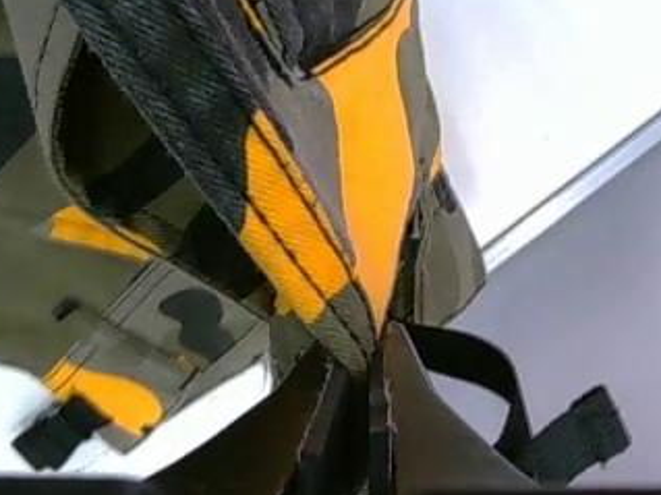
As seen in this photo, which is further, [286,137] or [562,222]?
[562,222]

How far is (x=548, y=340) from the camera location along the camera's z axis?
32.5cm

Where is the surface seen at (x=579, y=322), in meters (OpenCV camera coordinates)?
(0.101, 0.030, 0.322)

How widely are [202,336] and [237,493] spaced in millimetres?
248

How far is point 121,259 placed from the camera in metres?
0.300

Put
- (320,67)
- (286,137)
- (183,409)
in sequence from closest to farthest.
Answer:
(286,137), (320,67), (183,409)

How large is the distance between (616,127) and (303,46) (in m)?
0.231

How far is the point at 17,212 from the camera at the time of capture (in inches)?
11.31

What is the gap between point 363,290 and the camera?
0.123m

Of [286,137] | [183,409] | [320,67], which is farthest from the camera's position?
[183,409]

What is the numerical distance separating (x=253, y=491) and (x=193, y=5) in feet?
0.176

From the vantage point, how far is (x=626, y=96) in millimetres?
316

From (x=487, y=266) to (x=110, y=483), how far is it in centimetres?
31.2

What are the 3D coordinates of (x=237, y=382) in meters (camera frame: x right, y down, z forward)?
(-0.037, 0.055, 0.333)

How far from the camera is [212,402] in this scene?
0.336m

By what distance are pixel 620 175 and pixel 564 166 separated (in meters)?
0.035

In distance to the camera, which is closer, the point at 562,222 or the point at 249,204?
the point at 249,204

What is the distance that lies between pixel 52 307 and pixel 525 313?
0.609 ft

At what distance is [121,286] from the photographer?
30.4 cm

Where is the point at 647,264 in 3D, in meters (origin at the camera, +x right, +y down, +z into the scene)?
(0.129, 0.007, 0.321)

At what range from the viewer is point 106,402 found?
1.068 ft

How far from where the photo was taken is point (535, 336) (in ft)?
1.080
